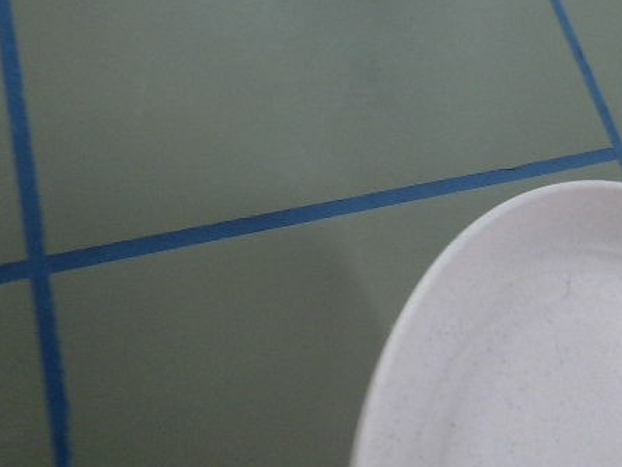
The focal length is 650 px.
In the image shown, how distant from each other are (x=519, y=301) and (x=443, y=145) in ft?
0.783

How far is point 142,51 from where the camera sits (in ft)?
1.296

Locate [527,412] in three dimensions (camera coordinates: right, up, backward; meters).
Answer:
(0.068, -0.057, -0.211)

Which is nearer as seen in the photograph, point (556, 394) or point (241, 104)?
point (556, 394)

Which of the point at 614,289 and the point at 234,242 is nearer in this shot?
the point at 614,289

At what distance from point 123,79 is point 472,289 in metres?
0.270

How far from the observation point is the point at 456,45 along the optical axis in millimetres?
465

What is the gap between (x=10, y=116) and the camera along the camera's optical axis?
0.362 meters

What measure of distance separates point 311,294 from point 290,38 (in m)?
0.171

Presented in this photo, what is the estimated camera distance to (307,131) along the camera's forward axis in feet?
1.354

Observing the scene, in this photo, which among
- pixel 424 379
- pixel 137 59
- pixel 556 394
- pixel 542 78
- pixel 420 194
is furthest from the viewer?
pixel 542 78

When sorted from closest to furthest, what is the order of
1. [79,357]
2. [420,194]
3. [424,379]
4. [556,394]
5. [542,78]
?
[424,379] → [556,394] → [79,357] → [420,194] → [542,78]

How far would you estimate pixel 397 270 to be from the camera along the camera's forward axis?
0.405 metres

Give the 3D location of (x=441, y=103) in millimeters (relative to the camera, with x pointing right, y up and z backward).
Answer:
(90, 90, -448)

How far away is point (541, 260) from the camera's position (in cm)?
21.9

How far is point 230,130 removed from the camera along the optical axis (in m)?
0.398

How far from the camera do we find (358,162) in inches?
16.42

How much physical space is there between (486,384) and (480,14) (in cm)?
35.0

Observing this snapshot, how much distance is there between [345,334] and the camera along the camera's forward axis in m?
0.385

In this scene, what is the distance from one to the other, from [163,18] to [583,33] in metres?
0.319

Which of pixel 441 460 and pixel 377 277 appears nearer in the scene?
pixel 441 460

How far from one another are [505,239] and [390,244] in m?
0.203

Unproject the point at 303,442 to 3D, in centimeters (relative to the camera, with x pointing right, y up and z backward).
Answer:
(-0.4, -11.4, -36.3)
